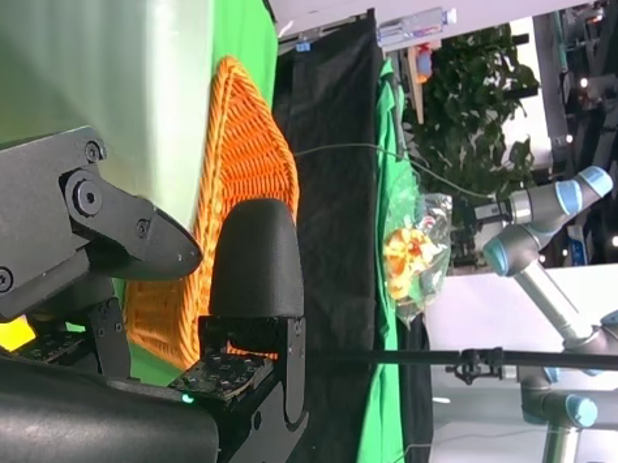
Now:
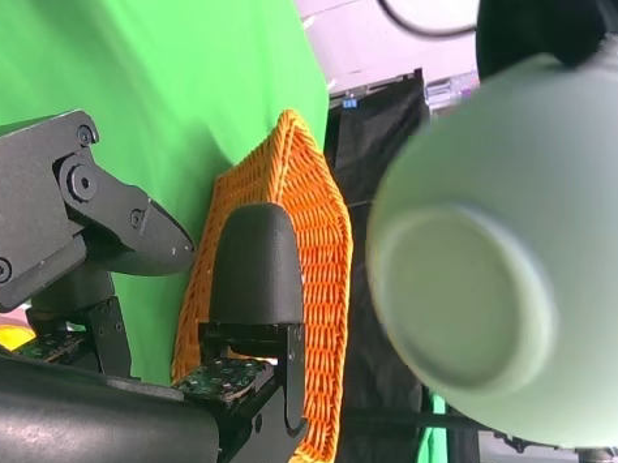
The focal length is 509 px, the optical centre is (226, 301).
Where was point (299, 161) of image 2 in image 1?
[241, 108]
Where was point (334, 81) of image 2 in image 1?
[291, 22]
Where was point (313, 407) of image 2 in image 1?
hidden
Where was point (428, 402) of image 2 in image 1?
[379, 339]
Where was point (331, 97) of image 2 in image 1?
[283, 40]
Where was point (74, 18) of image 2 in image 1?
out of view
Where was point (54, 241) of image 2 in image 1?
moved
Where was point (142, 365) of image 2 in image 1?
hidden
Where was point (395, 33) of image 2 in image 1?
out of view
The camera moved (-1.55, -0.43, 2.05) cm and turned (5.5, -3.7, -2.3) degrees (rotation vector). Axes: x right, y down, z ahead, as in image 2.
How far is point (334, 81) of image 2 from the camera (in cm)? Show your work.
In image 1: (291, 22)
Lens distortion: small
Corrected for the turn = (291, 22) rotated by (-5.5, 3.7, 2.3) degrees = (331, 83)
Disparity in x = 331 - 334 = -3 px, too small to triangulate
Estimated depth ~ 286.0 cm
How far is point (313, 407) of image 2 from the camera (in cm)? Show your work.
In image 1: hidden, so can't triangulate
Estimated depth ~ 48.2 cm
